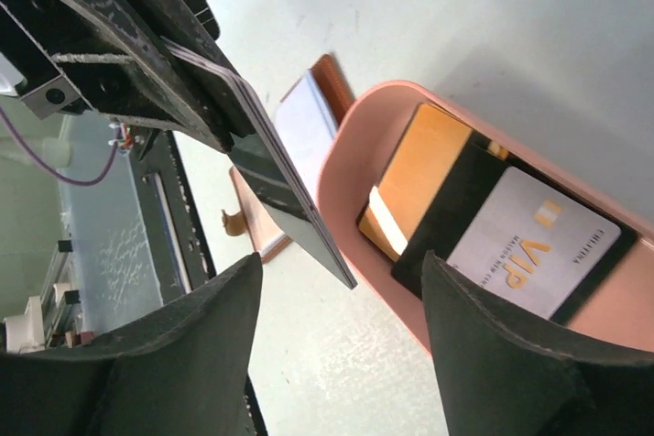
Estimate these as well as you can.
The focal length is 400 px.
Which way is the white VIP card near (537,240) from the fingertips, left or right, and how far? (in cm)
right: 9
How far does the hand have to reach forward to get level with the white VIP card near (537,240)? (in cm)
3
